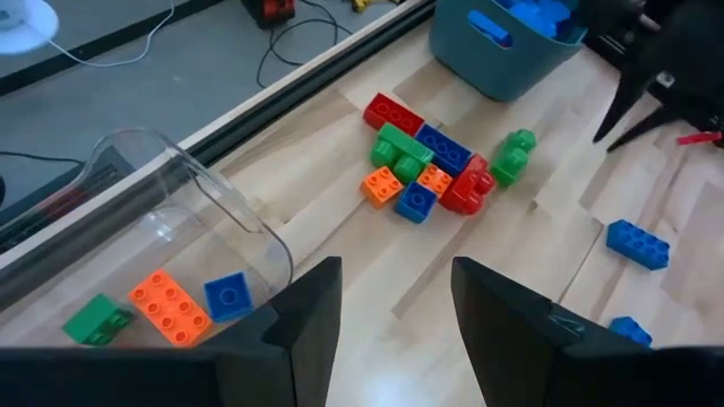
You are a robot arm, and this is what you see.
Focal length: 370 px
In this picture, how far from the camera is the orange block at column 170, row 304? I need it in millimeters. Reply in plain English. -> Its depth is about 289 mm.
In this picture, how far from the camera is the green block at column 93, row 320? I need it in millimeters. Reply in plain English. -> Its depth is about 261 mm.
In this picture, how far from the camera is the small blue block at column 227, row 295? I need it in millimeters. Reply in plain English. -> Its depth is about 302 mm.
